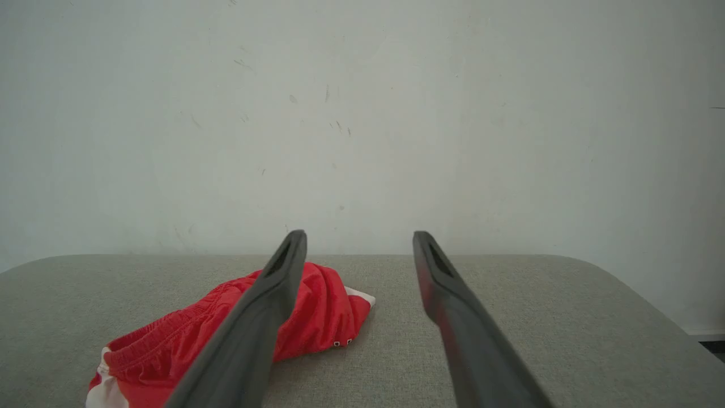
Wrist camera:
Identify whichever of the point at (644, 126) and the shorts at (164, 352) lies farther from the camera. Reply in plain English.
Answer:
Of the point at (644, 126) and the shorts at (164, 352), the one with the larger depth is the point at (644, 126).
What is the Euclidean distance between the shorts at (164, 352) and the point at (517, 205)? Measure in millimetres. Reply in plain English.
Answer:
The vector from the shorts at (164, 352) to the point at (517, 205) has a length of 587 millimetres.
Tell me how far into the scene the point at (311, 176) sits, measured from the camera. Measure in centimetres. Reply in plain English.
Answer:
The z-distance from the camera to the point at (311, 176) is 56.5 centimetres.
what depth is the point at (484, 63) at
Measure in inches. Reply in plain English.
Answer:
The point at (484, 63) has a depth from the camera of 18.2 inches.
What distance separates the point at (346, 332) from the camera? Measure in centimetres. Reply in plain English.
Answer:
In this image, the depth of the point at (346, 332) is roughly 27.5 centimetres.
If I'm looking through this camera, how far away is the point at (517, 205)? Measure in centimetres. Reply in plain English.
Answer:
Looking through the camera, the point at (517, 205) is about 55.2 centimetres away.
